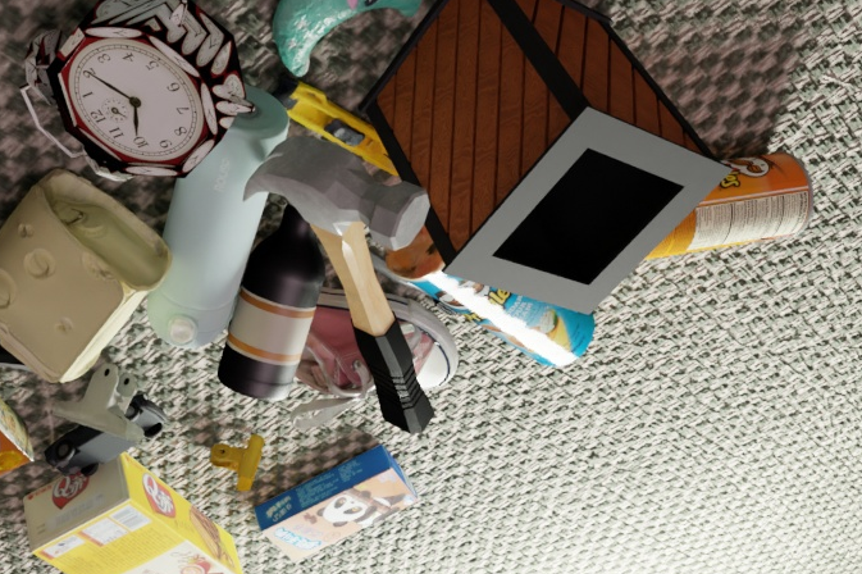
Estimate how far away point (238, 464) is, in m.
1.082
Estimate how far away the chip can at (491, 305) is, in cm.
98.5
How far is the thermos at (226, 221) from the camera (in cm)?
84.8
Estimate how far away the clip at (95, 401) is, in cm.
98.0
